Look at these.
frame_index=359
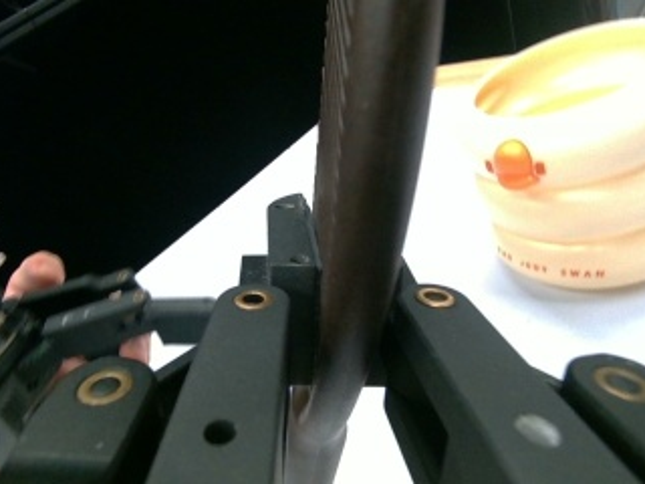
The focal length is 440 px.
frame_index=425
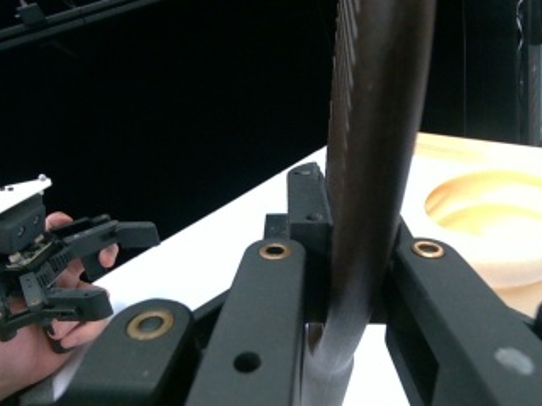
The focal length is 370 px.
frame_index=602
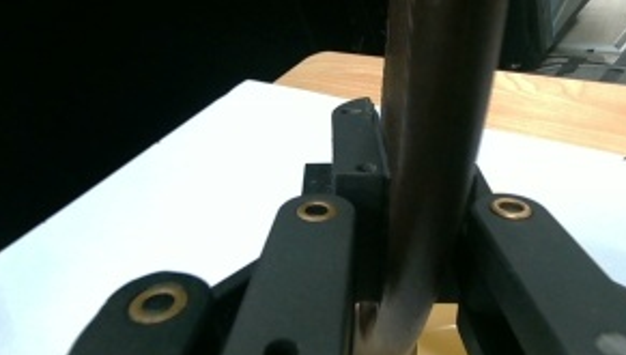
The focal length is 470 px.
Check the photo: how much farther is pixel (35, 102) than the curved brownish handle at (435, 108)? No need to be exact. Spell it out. Nine hundred eighty-one millimetres
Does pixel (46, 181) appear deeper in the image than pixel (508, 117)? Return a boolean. True
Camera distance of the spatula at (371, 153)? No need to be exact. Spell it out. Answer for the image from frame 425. Fifty-six millimetres
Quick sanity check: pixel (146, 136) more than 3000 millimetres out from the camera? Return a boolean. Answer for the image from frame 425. False
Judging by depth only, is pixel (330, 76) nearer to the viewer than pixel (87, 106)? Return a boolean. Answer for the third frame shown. True
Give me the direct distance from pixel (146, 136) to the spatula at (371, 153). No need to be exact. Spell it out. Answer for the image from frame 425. One thousand one hundred ninety-six millimetres
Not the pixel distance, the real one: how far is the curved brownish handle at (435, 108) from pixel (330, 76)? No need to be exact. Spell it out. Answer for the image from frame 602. Four hundred sixty-seven millimetres
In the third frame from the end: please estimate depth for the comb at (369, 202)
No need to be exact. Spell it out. Fifty-seven millimetres
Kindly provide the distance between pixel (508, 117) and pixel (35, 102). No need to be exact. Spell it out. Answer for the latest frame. One thousand twenty millimetres
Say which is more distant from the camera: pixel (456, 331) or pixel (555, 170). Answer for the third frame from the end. Pixel (555, 170)
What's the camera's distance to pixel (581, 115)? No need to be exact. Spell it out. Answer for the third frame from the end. One hundred seventy-six millimetres
